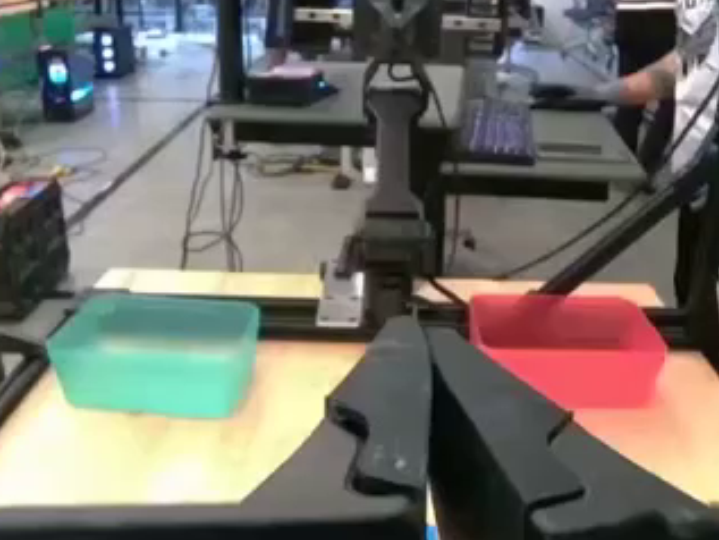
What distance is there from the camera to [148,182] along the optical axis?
4.225 m

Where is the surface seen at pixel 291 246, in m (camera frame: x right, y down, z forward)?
(-0.298, -0.107, 3.234)

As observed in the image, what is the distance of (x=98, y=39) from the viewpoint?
5383 mm

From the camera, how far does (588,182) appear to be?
50.12 inches

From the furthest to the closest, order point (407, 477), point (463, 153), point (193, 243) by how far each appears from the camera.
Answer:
point (193, 243), point (463, 153), point (407, 477)

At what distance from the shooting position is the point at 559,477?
64mm

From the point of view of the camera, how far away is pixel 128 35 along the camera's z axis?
5.405 m

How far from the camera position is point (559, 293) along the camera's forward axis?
2.751ft

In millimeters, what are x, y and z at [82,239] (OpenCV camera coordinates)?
(-1292, -145, 3444)

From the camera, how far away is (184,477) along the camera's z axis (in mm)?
646

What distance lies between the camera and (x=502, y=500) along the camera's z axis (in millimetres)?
75

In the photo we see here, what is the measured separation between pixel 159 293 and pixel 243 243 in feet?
7.678

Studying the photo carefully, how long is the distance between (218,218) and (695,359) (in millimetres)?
3009

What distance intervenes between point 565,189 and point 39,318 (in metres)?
2.215

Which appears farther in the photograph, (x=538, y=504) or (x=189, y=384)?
(x=189, y=384)

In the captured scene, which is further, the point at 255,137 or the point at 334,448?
the point at 255,137

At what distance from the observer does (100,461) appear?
26.15 inches

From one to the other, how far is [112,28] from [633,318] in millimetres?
5339

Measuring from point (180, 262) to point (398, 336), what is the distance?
3.196 m

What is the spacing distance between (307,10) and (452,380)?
0.585m

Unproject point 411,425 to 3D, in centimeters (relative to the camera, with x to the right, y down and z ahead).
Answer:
(0.5, 1.5, 7.4)

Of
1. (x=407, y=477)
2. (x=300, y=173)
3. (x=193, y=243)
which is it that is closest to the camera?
(x=407, y=477)

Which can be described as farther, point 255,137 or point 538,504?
point 255,137
